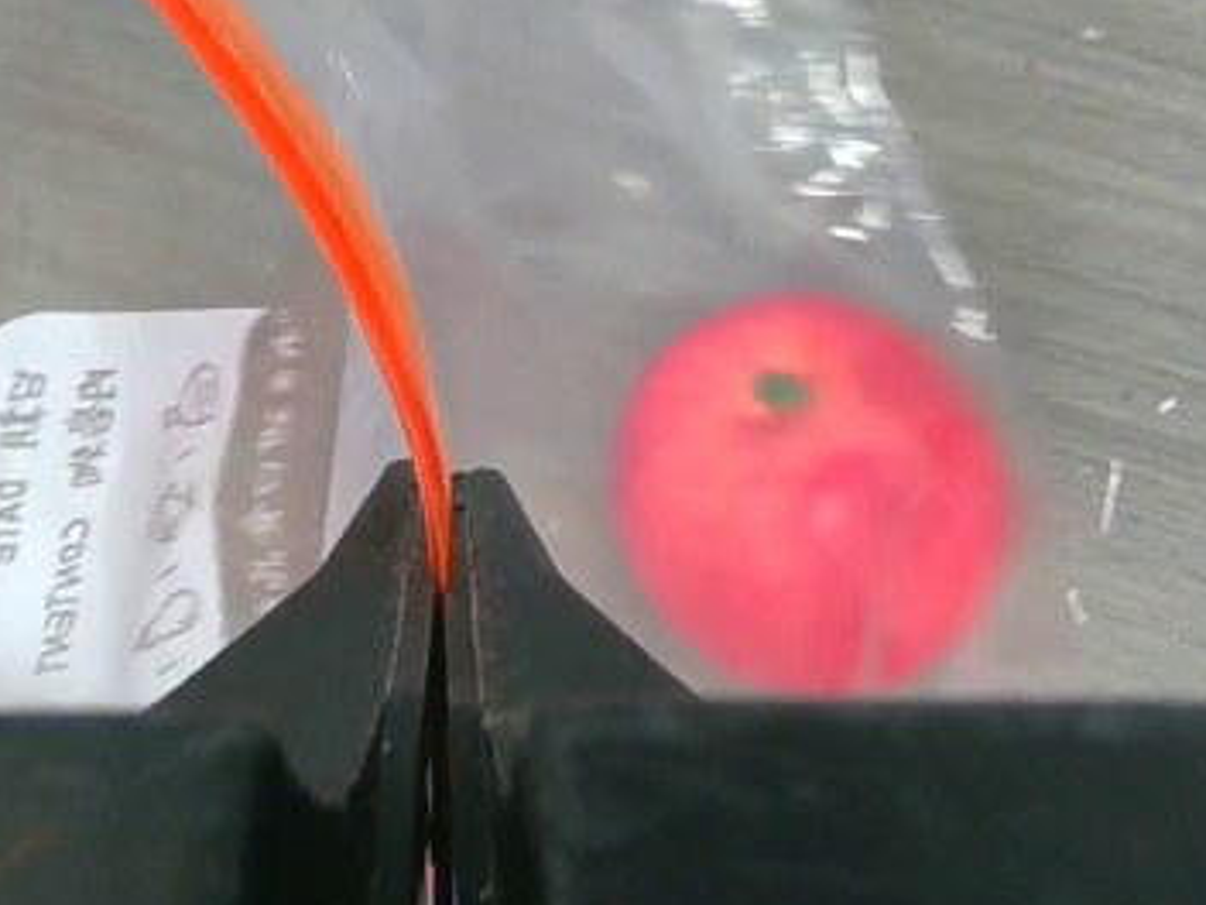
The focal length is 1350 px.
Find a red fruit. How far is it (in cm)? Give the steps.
Pixel: (817, 509)
Edges: (618, 493), (1012, 493)
Span in the image = 1012 - 618 = 394 px
True span ≈ 9.1 cm
Depth = focal length · true span / span in the image = 1350 · 9.1 / 394 = 31.2 cm
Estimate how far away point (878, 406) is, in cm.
31.2
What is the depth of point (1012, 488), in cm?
31.3
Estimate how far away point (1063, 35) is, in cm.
32.5
